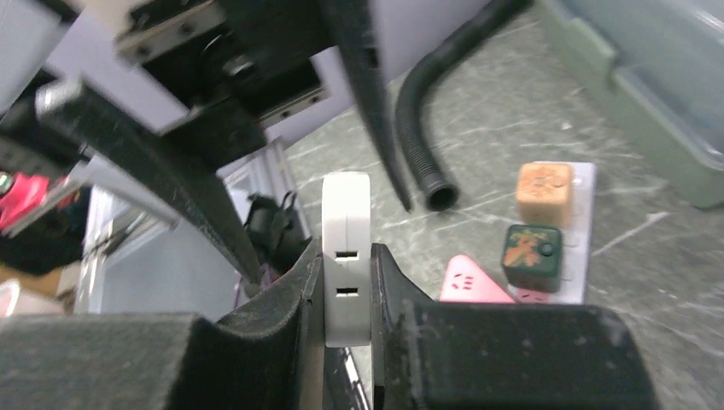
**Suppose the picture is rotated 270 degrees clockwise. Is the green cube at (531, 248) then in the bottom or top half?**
top

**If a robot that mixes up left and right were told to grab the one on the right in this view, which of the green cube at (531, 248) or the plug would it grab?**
the plug

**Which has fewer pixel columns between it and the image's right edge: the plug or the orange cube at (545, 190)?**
the orange cube

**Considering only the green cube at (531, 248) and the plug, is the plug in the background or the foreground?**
the foreground

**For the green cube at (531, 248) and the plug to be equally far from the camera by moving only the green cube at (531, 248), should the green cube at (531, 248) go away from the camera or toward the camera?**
toward the camera

